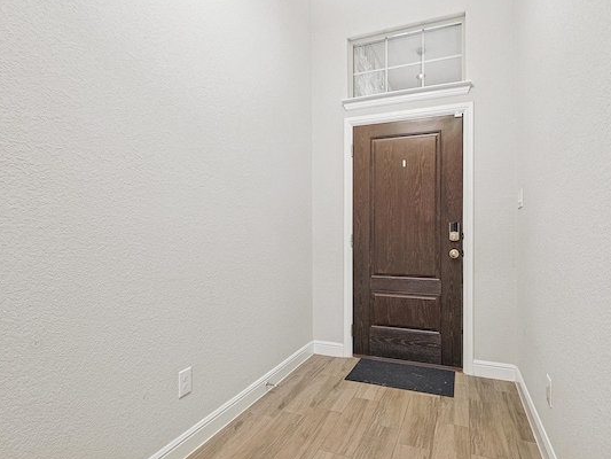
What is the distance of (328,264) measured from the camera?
297 cm

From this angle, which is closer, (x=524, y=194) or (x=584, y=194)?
(x=584, y=194)

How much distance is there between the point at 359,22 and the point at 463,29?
0.84 m

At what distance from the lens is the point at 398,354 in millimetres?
2726

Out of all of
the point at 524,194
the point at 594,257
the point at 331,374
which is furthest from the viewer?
the point at 331,374

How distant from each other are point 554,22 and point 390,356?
237cm

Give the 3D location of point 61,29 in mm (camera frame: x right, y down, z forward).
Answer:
(-793, -653, 1175)

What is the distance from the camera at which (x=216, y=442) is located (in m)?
1.74

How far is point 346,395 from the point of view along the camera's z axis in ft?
7.21

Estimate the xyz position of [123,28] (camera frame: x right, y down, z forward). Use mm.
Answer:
(-700, -777, 1376)

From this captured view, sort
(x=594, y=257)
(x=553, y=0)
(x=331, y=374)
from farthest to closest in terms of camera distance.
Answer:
(x=331, y=374) > (x=553, y=0) > (x=594, y=257)

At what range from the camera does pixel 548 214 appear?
144 centimetres

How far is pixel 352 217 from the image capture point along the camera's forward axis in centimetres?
290

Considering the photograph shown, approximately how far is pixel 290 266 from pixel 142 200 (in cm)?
136

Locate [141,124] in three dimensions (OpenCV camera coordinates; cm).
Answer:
(-67, -43, 145)

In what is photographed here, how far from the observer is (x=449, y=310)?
8.44 ft

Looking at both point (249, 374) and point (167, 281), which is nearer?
point (167, 281)

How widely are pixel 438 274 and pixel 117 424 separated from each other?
7.20 feet

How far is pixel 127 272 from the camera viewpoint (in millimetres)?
1387

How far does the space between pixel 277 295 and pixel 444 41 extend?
238 centimetres

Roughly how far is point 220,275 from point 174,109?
85 centimetres

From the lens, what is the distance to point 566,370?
119cm

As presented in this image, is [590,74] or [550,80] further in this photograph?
[550,80]
